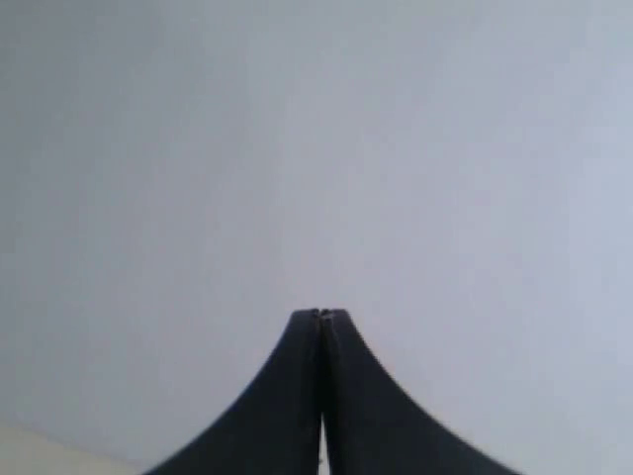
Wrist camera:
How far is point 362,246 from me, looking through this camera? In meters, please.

0.526

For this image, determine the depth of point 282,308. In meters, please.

0.551

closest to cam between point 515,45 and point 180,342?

point 515,45

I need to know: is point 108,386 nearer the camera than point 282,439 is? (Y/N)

N

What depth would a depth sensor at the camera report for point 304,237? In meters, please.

0.528

